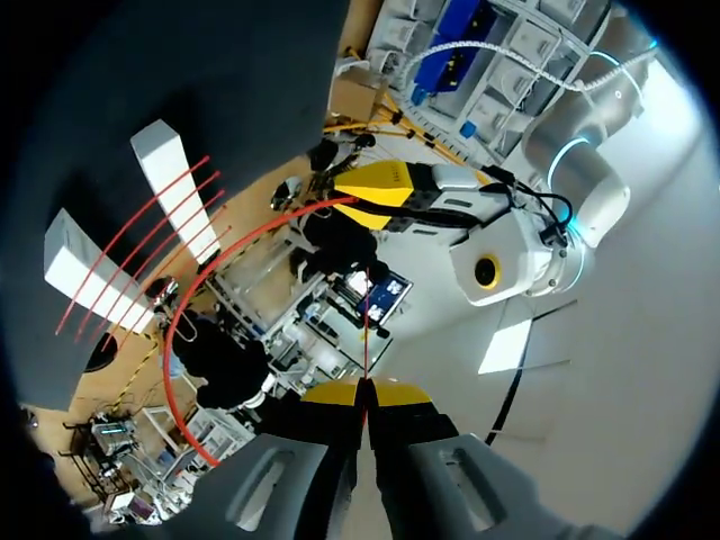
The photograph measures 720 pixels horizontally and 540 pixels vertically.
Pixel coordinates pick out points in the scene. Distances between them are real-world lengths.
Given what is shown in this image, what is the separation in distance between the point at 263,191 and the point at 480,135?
185.1 centimetres

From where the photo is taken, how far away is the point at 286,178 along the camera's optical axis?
6.013 feet

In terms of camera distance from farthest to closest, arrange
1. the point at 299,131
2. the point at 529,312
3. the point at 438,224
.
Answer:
the point at 529,312 > the point at 299,131 > the point at 438,224

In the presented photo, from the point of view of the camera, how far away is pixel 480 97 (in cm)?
102.3

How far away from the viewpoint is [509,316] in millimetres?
2461

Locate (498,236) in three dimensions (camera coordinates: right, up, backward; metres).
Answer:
(0.104, 0.030, -0.164)

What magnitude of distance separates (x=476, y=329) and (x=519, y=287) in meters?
3.357

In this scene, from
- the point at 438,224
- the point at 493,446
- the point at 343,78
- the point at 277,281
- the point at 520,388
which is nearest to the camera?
the point at 438,224

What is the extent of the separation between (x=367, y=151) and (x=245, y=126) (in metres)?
2.409

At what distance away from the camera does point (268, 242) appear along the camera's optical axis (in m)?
2.296

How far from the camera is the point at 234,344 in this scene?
133.0cm

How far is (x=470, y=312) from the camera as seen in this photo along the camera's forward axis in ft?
11.478

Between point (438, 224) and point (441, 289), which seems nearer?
point (438, 224)

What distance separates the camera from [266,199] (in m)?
1.798

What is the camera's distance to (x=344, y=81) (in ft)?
3.347

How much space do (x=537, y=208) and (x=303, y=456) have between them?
182.2cm

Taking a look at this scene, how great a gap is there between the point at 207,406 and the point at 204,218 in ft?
4.625

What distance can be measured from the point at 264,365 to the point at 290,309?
1.878ft

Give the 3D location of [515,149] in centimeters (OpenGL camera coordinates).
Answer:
(97.2, 82.3, -115.6)

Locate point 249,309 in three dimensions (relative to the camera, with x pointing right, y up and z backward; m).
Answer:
(-0.979, -0.288, -1.798)

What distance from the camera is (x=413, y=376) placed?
385.6 centimetres

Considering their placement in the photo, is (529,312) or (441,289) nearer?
(529,312)

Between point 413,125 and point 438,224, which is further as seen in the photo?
point 413,125
